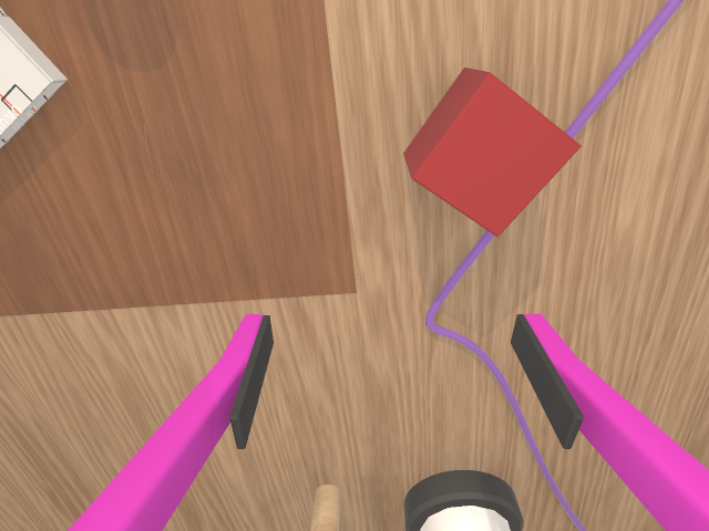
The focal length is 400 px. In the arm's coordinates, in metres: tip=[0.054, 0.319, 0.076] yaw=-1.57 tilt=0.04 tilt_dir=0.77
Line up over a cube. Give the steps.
Cube: at (486, 151)
Where the gripper would land: (382, 206)
Error right in the image ≈ 0.037 m
Error up in the image ≈ 0.038 m
Image right, in the arm's axes = (cos(yaw), sin(yaw)) = (cos(-1.57), sin(-1.57)) = (0.001, -1.000)
Image up, in the arm's axes = (-sin(yaw), cos(yaw)) = (1.000, 0.001)
Move = error right × image right + error up × image up = 0.037 × (0.001, -1.000) + 0.038 × (1.000, 0.001) = (0.038, -0.037) m
Target = tip + move = (0.054, 0.319) + (0.038, -0.037) = (0.092, 0.282) m
Length of the move = √(0.038² + (-0.037)²) = 0.053 m
Lined up before moving (within 0.02 m)? 0.053 ≥ 0.02, so no
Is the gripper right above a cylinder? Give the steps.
Cylinder: at (326, 509)
Where the gripper would land: (382, 206)
Error right in the image ≈ -0.035 m
Error up in the image ≈ -0.234 m
Image right, in the arm's axes = (cos(yaw), sin(yaw)) = (cos(-1.57), sin(-1.57)) = (0.001, -1.000)
Image up, in the arm's axes = (-sin(yaw), cos(yaw)) = (1.000, 0.001)
Move = error right × image right + error up × image up = -0.035 × (0.001, -1.000) + (-0.234) × (1.000, 0.001) = (-0.234, 0.035) m
Target = tip + move = (0.054, 0.319) + (-0.234, 0.035) = (-0.180, 0.354) m
Length of the move = √((-0.234)² + 0.035²) = 0.237 m
Lined up (within 0.02 m)? 0.237 ≥ 0.02, so no
